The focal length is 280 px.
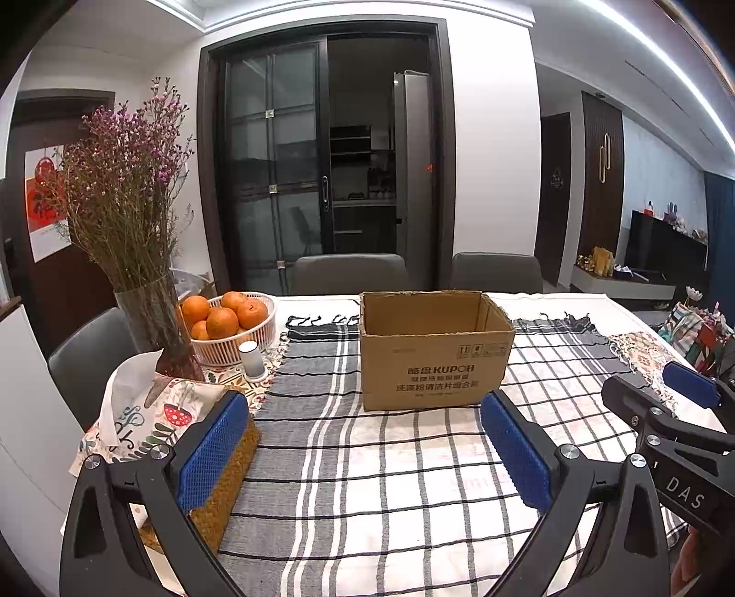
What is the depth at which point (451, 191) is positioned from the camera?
4.788 ft

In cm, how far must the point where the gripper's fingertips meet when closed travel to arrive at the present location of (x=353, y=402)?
35.5

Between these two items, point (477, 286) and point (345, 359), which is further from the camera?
point (477, 286)

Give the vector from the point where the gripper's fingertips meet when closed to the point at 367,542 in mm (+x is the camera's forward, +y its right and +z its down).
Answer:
(116, 4, 230)

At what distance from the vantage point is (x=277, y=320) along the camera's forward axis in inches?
28.89

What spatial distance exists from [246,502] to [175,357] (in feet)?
0.93

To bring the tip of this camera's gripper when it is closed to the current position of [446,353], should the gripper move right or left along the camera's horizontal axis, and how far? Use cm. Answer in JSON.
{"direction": "right", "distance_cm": 11.7}

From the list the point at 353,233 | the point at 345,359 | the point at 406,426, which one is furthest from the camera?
the point at 353,233

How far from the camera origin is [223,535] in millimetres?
233

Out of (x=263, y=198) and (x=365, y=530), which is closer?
(x=365, y=530)

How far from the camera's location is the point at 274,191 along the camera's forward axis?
1.58 meters

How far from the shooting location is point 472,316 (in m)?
0.52

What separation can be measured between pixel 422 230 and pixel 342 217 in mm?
1850

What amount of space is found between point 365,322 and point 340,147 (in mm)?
3361

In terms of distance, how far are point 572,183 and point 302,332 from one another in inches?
125.57

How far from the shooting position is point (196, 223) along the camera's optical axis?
5.051ft

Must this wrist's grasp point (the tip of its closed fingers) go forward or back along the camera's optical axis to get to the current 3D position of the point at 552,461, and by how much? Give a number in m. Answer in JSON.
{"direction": "back", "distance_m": 0.070}

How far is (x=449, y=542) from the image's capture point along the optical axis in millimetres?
236

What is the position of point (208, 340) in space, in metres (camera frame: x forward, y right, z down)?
(0.507, -0.315, 0.058)

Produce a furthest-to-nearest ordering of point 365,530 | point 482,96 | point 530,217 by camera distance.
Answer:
point 530,217 > point 482,96 > point 365,530

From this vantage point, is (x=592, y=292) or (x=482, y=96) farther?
(x=592, y=292)

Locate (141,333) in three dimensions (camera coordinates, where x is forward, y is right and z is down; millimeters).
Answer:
(364, -372, 36)

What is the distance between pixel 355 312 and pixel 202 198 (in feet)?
4.66

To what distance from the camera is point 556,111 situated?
2064 mm

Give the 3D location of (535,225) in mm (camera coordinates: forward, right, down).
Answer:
(1519, 1107, -558)

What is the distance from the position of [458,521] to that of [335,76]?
4.04m

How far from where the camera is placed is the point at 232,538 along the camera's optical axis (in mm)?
232
